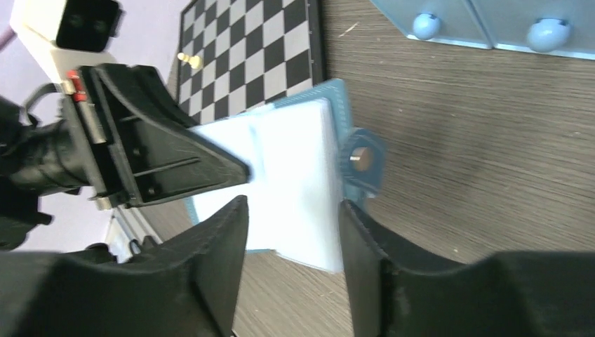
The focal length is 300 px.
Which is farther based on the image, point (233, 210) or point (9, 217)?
point (9, 217)

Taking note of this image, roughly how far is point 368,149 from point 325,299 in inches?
7.41

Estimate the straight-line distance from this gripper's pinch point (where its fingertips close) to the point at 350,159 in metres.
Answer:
0.04

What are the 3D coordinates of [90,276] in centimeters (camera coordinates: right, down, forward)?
(-2.9, 1.5, 4.1)

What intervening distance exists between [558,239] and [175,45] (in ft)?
2.22

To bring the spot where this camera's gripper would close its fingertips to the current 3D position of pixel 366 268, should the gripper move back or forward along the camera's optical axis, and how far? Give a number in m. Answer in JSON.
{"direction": "back", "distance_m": 0.057}

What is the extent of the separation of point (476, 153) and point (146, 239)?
1.804 ft

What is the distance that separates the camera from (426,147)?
0.801 ft

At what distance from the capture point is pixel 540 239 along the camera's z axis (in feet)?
0.62

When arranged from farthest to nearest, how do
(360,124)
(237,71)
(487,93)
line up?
(237,71) → (360,124) → (487,93)

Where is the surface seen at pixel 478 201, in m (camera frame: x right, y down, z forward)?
(0.128, 0.023, 0.215)

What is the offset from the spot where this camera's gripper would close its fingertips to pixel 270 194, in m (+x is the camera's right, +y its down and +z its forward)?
(-0.015, -0.001, 0.041)

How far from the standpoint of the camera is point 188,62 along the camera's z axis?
1.558 ft

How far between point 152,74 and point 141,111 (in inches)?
1.96

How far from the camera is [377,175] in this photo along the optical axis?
0.536ft

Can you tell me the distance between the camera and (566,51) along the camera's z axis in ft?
0.62

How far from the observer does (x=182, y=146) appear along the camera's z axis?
208mm

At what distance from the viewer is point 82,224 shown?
2.190ft

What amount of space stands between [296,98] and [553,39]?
145mm

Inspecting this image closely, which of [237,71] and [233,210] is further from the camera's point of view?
[237,71]

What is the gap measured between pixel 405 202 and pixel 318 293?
12.5cm

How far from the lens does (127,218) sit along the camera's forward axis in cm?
64.7

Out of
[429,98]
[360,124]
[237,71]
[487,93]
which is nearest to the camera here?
[487,93]

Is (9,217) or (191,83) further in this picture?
(191,83)

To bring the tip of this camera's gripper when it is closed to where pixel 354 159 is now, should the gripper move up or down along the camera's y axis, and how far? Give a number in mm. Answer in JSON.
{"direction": "up", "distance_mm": 22}

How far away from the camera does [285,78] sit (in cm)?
34.0

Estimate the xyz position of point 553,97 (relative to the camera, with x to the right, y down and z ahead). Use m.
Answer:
(0.165, -0.047, 0.194)
